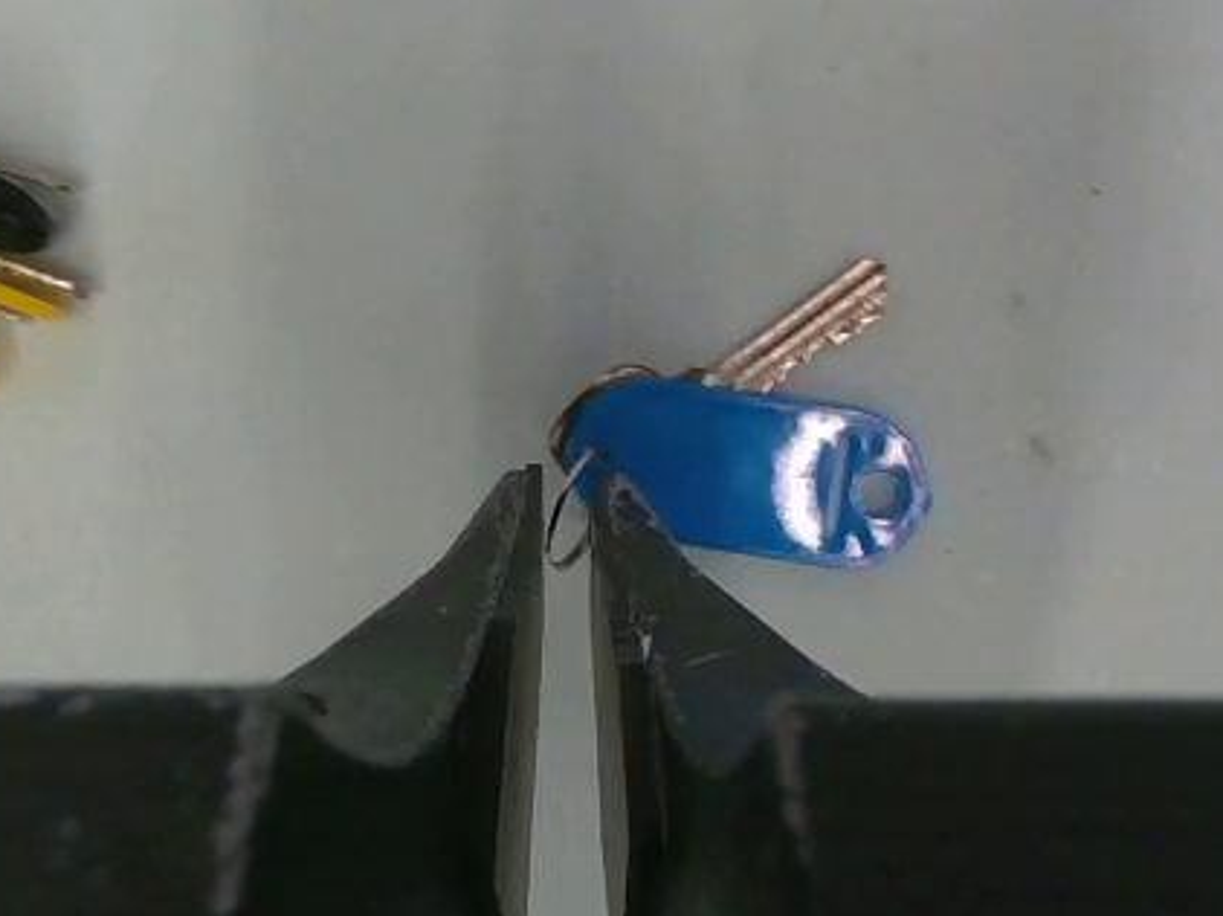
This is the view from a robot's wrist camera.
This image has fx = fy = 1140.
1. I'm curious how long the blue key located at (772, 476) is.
Maybe 5.1 centimetres.
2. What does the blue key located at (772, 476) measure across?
Somewhere near 2.3 centimetres.
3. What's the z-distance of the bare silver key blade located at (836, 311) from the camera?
That's 16.1 centimetres.
